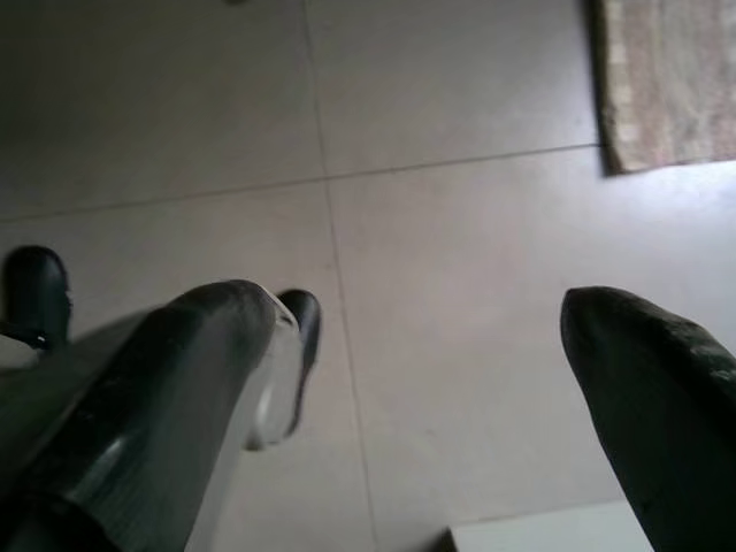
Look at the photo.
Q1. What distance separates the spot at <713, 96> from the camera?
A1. 62.8 cm.

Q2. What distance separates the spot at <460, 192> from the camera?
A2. 63.1 cm.

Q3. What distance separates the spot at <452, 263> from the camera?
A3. 63.6 cm.

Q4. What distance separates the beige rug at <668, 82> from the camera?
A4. 62.1 cm.

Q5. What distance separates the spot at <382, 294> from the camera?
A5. 63.6 cm.

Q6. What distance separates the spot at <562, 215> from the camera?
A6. 63.9 cm.

